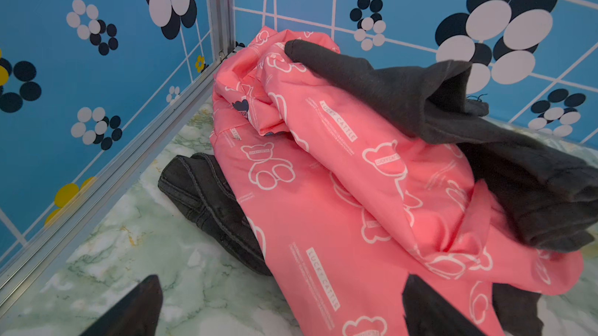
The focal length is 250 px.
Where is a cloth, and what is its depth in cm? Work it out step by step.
Location: (514, 301)
Opposite edges: (495, 312), (537, 310)
Span in the image = √((537 - 495)² + (312 - 310)²) = 42 px
True span ≈ 3.5 cm
Depth = focal length · true span / span in the image = 250 · 3.5 / 42 = 20.8 cm
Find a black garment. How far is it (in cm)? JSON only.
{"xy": [220, 210], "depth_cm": 20.7}
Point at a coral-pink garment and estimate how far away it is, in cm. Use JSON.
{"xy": [365, 205], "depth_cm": 17.2}
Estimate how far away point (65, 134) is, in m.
0.28
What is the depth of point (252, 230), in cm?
17.8
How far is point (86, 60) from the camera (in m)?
0.28
